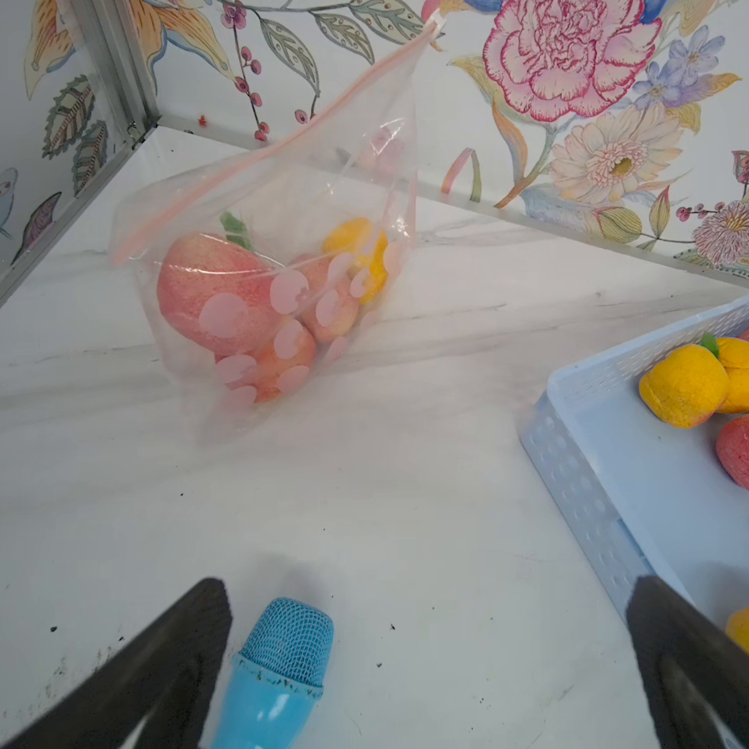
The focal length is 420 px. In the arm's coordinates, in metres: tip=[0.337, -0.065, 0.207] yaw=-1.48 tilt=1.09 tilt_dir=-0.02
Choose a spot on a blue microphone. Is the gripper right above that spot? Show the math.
Blue microphone: pixel (284, 648)
Going straight down, the gripper lands at: (363, 648)
Error right in the image ≈ -0.042 m
Error up in the image ≈ -0.002 m
Image right, in the arm's axes = (cos(yaw), sin(yaw)) = (cos(-1.48), sin(-1.48)) = (0.091, -0.996)
Image up, in the arm's axes = (-sin(yaw), cos(yaw)) = (0.996, 0.091)
Move = error right × image right + error up × image up = -0.042 × (0.091, -0.996) + (-0.002) × (0.996, 0.091) = (-0.006, 0.042) m
New position = tip + move = (0.337, -0.065) + (-0.006, 0.042) = (0.331, -0.023) m
Distance to move = √((-0.006)² + 0.042²) = 0.042 m
Lined up (within 0.02 m)? 0.042 ≥ 0.02, so no
